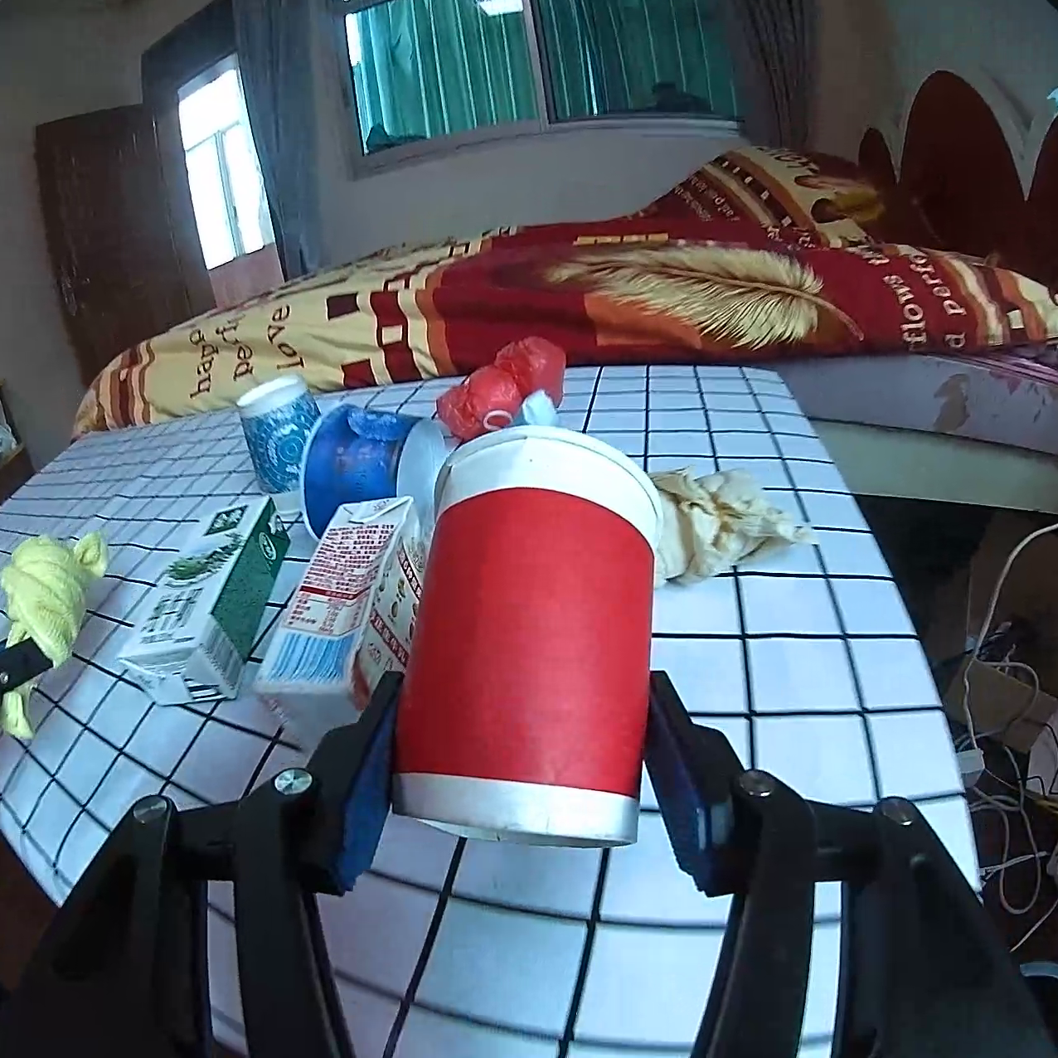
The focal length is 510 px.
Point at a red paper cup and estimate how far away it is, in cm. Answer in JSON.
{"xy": [526, 677], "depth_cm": 8.8}
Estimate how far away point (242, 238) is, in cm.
225.8
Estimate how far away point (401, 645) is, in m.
0.184
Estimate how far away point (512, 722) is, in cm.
8.4
